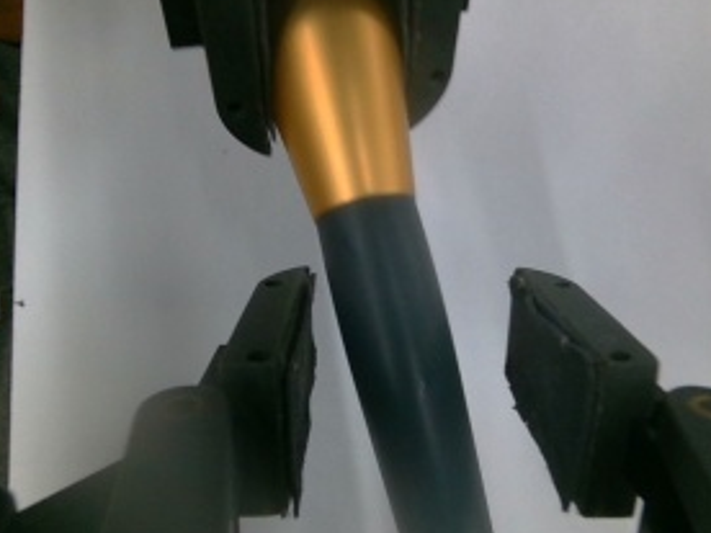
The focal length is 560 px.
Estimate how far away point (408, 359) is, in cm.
8.2
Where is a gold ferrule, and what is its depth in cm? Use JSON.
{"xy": [338, 81], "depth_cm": 8.5}
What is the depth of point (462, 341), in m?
0.166
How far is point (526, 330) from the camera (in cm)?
8.9
